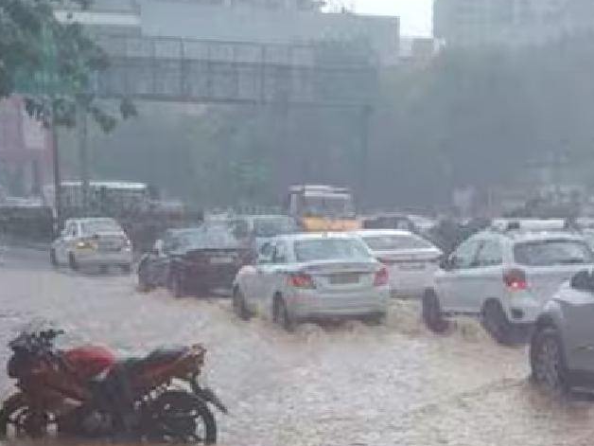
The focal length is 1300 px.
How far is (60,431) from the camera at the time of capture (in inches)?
414

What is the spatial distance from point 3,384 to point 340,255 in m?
6.64

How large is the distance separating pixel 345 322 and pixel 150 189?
153ft

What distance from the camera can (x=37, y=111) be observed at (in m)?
15.9

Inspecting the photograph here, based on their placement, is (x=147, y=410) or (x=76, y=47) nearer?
(x=147, y=410)

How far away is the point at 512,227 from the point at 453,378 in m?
7.79

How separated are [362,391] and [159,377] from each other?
3.92 metres

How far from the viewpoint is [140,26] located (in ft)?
234

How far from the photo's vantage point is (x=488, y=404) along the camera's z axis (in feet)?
40.6

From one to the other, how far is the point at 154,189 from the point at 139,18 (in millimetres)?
10963

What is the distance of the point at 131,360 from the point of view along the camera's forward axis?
33.3ft

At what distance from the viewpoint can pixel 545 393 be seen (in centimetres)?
1267

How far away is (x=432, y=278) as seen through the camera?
19.8 m

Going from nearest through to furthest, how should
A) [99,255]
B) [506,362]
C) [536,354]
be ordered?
1. [536,354]
2. [506,362]
3. [99,255]

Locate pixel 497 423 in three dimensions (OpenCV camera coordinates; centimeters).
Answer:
(175, 175, 1128)

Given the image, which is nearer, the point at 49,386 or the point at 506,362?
the point at 49,386

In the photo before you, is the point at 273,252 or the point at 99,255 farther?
the point at 99,255

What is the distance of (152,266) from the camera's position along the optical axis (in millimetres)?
29605

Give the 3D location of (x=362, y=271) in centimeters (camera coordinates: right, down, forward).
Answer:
(97, 72, 1922)

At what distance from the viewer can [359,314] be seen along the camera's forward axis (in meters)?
19.3

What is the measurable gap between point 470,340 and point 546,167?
52146mm

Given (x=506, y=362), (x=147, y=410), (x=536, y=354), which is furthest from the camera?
(x=506, y=362)

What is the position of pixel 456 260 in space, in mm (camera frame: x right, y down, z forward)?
(2319, 551, 18870)
